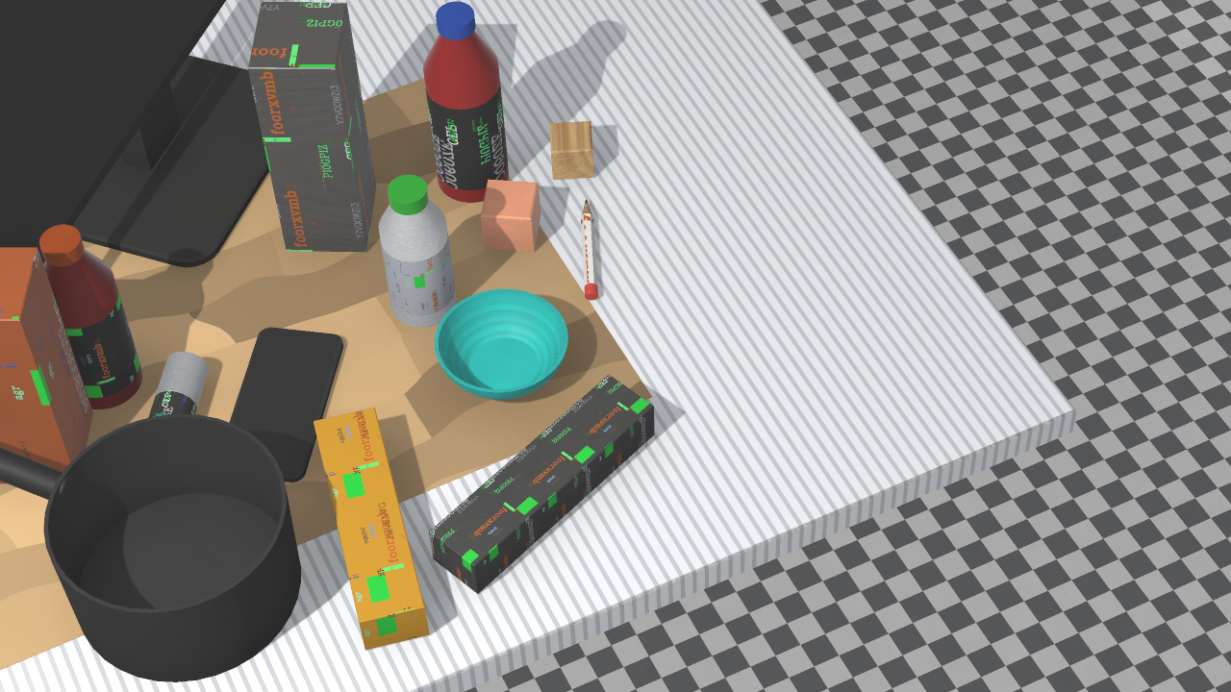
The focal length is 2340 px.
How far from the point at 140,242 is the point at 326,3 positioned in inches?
10.66

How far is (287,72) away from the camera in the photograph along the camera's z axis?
1.758 m

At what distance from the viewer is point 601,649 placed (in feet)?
8.931

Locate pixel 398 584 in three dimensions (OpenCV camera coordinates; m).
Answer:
(-0.154, 0.170, 1.664)

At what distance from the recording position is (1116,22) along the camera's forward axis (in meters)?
3.356

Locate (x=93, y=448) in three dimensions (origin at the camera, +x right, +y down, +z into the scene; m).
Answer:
(-0.374, 0.073, 1.680)

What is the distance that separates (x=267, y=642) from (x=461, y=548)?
6.05 inches

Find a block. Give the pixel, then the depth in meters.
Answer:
(511, 215), 1.880 meters

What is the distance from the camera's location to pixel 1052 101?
326.0 cm

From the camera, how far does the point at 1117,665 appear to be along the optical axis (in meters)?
2.688

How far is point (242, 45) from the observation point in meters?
2.074

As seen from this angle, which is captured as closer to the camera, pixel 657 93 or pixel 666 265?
pixel 666 265

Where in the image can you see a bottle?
(464, 107)

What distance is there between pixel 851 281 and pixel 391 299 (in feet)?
1.207

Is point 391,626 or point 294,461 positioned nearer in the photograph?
point 391,626

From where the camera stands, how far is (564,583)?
170.6 cm

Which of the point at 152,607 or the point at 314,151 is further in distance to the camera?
the point at 314,151

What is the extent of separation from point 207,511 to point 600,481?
0.295m

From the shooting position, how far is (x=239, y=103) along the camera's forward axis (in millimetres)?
2014
